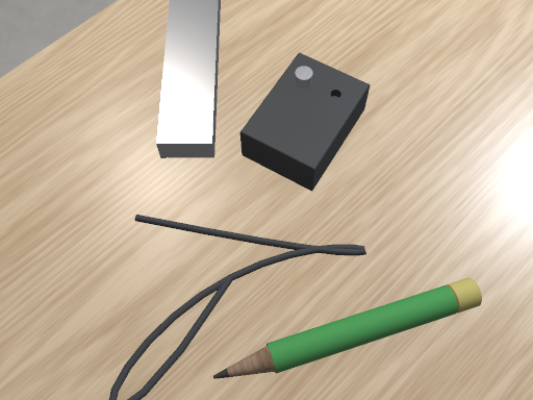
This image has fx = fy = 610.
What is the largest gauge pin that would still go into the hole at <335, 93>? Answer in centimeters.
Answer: Around 0.6cm.
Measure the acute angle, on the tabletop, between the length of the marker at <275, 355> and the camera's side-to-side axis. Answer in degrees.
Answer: Around 18 deg.
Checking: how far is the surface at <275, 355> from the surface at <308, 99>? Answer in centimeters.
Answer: Around 13.7cm.
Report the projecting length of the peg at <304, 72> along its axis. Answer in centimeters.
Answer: Around 0.8cm.
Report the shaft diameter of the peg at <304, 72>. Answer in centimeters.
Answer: Around 1.0cm.
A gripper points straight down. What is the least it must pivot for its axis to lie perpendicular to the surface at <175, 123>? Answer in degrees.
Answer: Around 0 deg.
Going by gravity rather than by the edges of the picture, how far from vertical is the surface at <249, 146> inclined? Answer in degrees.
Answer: Around 0 deg.
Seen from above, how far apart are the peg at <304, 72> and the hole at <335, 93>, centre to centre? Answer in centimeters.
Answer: Around 1.9cm.
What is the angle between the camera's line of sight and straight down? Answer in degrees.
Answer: Around 27 deg.
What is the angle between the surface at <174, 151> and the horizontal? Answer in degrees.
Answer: Around 90 deg.
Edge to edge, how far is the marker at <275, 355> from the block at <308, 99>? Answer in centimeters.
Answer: Around 7.3cm.
